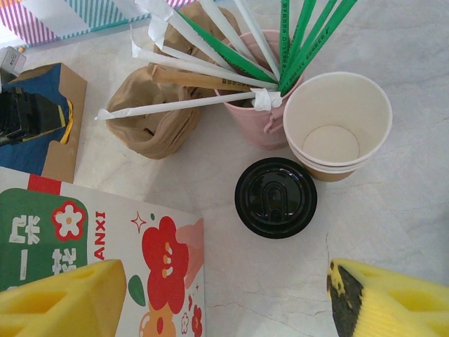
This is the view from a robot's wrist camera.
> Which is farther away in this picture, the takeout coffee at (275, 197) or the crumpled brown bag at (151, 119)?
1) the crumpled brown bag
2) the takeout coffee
1
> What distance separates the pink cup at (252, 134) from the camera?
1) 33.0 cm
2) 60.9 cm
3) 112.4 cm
1
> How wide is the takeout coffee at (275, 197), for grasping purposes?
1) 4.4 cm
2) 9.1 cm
2
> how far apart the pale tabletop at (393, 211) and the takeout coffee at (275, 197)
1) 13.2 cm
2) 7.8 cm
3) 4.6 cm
1
